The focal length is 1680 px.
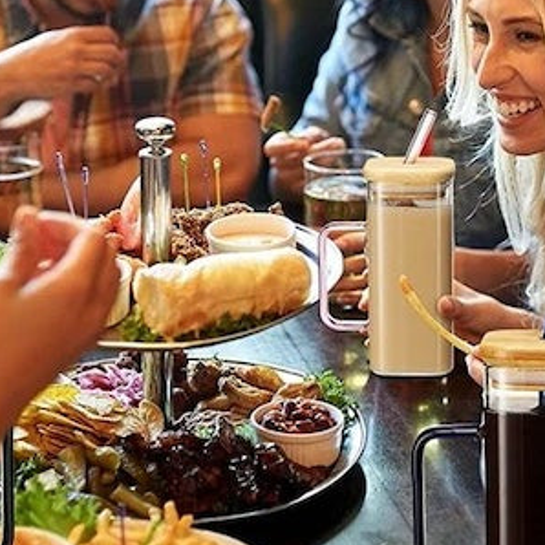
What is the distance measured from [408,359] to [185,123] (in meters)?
1.30

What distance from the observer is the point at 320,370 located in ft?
6.29

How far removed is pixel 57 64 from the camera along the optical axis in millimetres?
2621

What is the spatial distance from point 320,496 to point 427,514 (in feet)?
0.32

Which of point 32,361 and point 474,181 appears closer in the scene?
point 32,361

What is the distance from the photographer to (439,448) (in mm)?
1669

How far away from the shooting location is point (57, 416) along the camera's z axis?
160cm

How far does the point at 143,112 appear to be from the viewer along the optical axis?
315cm

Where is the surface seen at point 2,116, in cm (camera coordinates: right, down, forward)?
(-42, -25, 267)

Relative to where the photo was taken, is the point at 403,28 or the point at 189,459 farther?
the point at 403,28

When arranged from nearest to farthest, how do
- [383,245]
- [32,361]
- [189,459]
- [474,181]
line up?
[32,361]
[189,459]
[383,245]
[474,181]

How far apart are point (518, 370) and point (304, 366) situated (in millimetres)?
730

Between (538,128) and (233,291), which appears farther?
(538,128)

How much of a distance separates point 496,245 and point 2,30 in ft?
3.29

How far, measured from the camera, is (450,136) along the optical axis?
278cm

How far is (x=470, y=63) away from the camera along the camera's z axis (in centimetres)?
205

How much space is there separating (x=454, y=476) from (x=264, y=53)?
90.2 inches

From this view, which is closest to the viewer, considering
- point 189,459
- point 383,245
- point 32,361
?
point 32,361

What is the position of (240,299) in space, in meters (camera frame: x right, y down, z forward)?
(-0.03, 0.02, 1.53)

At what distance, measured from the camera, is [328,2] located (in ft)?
12.5

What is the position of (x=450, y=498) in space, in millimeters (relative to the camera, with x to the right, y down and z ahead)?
(164, 207, 1542)

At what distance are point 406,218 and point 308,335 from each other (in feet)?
0.90

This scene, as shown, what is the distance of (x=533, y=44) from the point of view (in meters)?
1.88
